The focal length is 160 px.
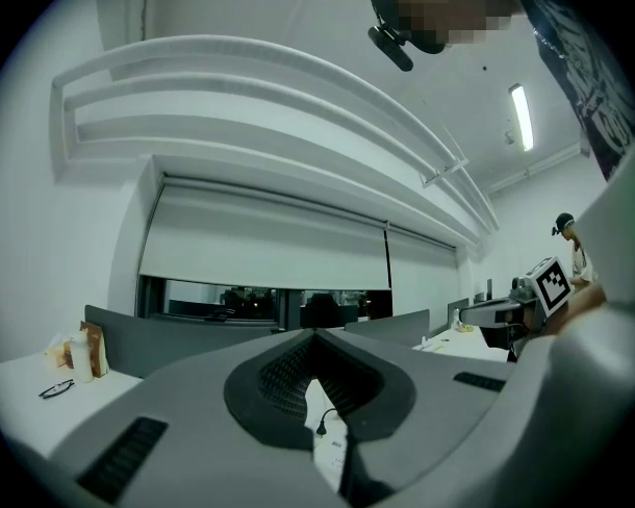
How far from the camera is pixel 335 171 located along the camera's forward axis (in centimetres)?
101.7

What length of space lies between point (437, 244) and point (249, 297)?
2181mm

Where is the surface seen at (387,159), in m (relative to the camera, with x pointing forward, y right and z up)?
(1.129, 0.583, 0.776)

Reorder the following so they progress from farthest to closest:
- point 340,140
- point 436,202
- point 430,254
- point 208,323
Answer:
point 430,254, point 436,202, point 340,140, point 208,323

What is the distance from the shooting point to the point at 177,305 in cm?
72.2

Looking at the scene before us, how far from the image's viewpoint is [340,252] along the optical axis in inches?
43.29

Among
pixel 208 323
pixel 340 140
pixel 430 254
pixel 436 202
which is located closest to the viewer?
pixel 208 323

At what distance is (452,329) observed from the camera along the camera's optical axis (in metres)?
1.12

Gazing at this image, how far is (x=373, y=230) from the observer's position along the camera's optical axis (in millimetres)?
1295

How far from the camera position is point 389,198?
1.18m

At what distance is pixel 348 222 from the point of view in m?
1.20

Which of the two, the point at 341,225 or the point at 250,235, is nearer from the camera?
the point at 250,235

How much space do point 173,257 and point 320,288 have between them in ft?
2.83

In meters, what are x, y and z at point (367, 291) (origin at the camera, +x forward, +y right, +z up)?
(1.227, 0.409, -0.308)

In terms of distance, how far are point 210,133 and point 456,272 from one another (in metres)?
3.13

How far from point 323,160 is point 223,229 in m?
0.75

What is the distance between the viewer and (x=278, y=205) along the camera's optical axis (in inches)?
38.49

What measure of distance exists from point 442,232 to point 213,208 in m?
2.19

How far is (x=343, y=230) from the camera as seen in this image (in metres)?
1.15

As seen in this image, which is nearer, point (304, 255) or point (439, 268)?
point (304, 255)

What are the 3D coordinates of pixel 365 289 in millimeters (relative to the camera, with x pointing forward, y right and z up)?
(1125, 359, -266)

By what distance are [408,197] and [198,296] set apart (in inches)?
69.98

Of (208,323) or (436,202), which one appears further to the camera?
(436,202)
